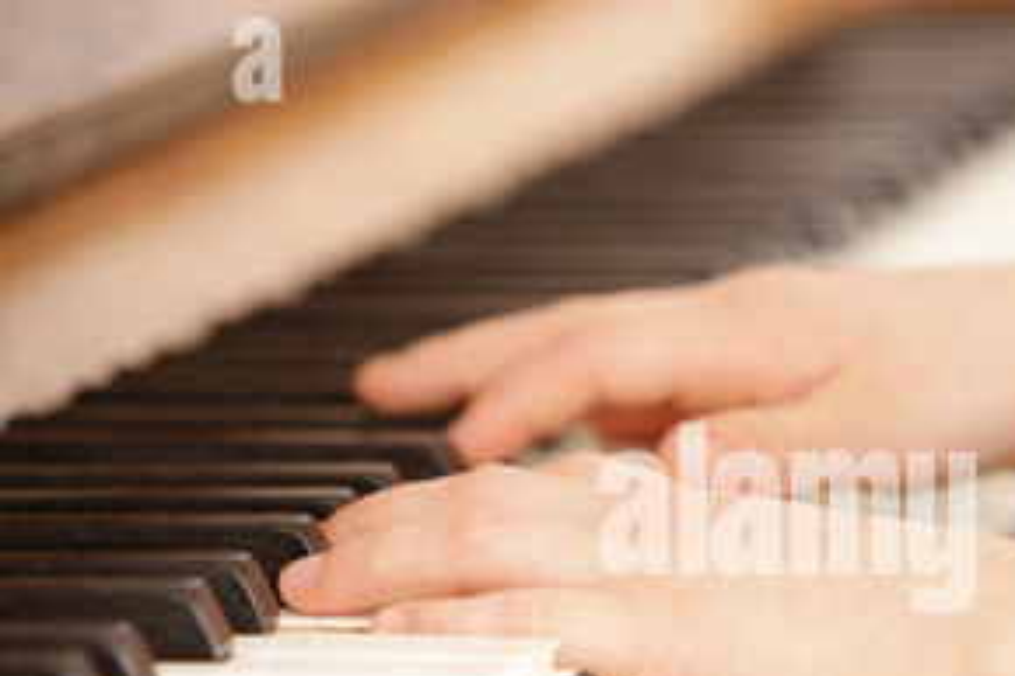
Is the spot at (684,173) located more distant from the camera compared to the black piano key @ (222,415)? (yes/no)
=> Yes
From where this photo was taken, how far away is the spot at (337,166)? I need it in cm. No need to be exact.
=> About 89 cm
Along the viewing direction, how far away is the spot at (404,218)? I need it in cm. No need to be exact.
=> About 90 cm
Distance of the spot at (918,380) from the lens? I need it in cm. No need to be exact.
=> About 72 cm
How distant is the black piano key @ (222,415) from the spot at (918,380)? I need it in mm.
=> About 136 mm
